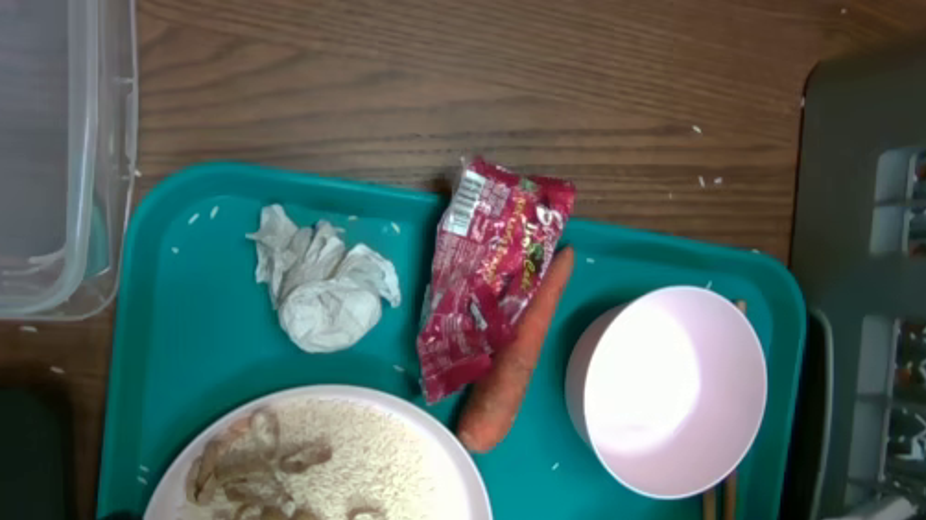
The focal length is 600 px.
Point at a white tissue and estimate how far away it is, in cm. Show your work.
Position in the image: (329, 283)
Endpoints: (257, 249), (374, 322)
Span in the image = √((374 - 257)² + (322 - 249)²) = 138 px
True span ≈ 7.1 cm
Depth = focal length · true span / span in the image = 600 · 7.1 / 138 = 30.9 cm
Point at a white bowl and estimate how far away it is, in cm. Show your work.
Position in the image: (664, 384)
Endpoints: (594, 450), (751, 327)
Span in the image = √((751 - 594)² + (450 - 327)²) = 199 px
True span ≈ 11.5 cm
Depth = focal length · true span / span in the image = 600 · 11.5 / 199 = 34.7 cm
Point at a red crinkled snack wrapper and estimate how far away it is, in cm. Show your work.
Position in the image: (508, 211)
Endpoints: (427, 401), (523, 175)
Span in the image = √((523 - 427)² + (401 - 175)²) = 246 px
True span ≈ 12.8 cm
Depth = focal length · true span / span in the image = 600 · 12.8 / 246 = 31.2 cm
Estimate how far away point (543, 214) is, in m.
0.319
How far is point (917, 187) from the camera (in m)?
0.333
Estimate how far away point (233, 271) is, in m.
0.313
